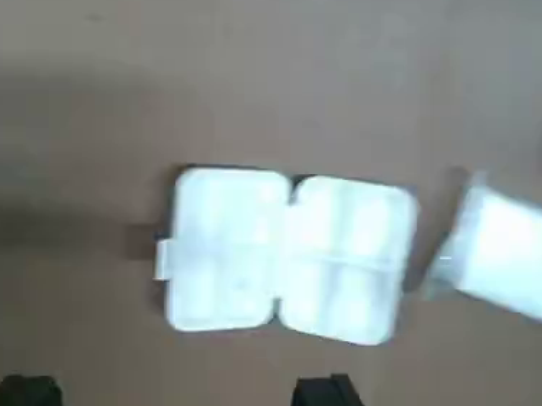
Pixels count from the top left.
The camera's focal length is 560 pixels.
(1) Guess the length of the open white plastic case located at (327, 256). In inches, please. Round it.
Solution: 7
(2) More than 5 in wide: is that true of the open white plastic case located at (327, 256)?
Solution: nope
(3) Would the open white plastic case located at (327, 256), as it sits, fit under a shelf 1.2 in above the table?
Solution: yep
